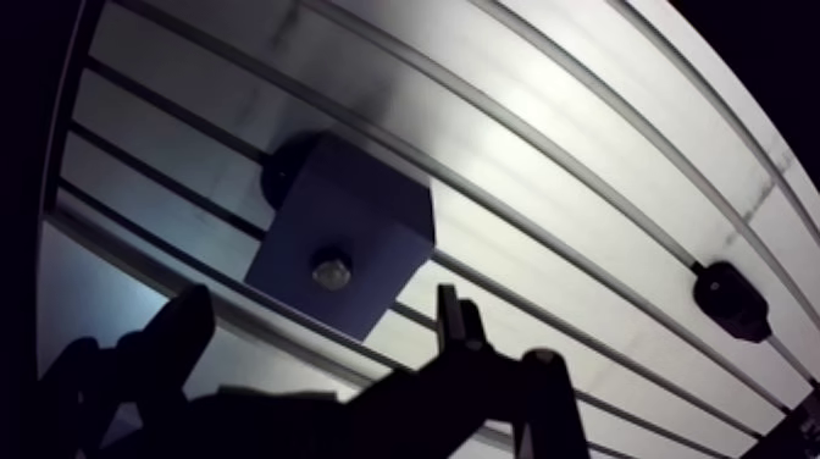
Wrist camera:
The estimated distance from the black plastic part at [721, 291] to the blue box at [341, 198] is 30 centimetres.
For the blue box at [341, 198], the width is 7 centimetres.
